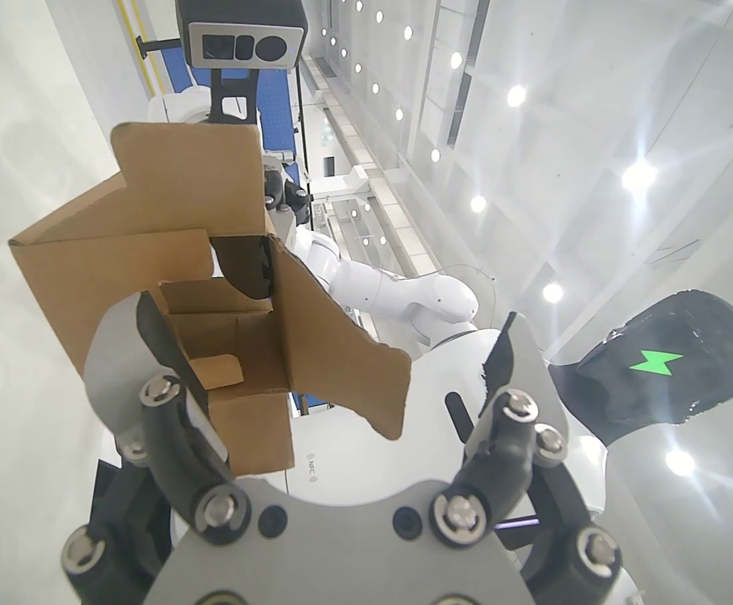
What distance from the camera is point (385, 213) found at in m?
6.499

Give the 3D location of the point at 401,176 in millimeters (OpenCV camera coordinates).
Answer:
(711, -2570, 6456)

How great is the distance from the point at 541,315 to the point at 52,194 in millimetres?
5035

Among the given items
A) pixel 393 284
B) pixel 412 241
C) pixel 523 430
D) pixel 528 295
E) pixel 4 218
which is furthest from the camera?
pixel 412 241

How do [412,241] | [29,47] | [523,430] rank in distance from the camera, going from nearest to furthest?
[523,430]
[29,47]
[412,241]

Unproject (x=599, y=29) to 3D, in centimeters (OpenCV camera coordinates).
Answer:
(239.8, -279.3, 310.1)

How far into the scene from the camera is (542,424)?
0.281 ft

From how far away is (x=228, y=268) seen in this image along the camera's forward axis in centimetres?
16.9

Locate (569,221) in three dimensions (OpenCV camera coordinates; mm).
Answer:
(2475, -992, 3945)

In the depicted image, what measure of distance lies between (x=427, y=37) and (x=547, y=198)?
3288mm

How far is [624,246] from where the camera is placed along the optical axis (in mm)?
3495

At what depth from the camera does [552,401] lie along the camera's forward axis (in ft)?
0.300

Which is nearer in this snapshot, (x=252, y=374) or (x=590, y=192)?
(x=252, y=374)

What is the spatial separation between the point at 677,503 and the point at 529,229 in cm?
333.2

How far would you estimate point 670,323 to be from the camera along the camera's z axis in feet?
1.461

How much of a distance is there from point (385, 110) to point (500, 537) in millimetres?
7432

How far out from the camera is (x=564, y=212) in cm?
397.5

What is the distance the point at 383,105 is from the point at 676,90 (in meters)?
4.978

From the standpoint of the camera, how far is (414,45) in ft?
17.339

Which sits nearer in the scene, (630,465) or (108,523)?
(108,523)

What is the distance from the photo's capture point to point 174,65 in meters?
2.209

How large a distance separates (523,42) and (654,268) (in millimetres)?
3081

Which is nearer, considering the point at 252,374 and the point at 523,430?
the point at 523,430
